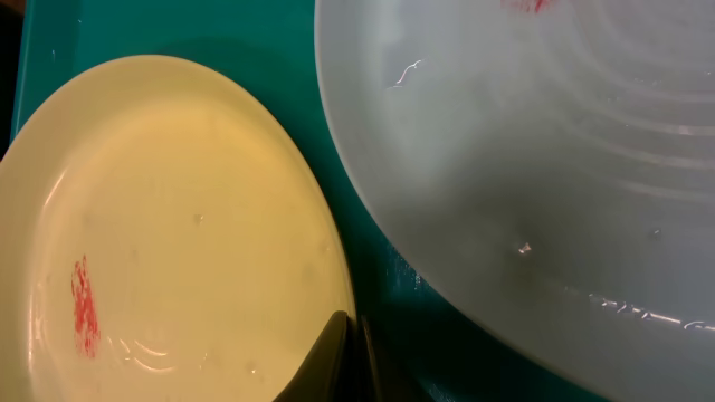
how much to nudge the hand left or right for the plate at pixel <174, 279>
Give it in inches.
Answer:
Left by 2.6 inches
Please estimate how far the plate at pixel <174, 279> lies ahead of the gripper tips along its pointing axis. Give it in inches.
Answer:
Approx. 1.5 inches
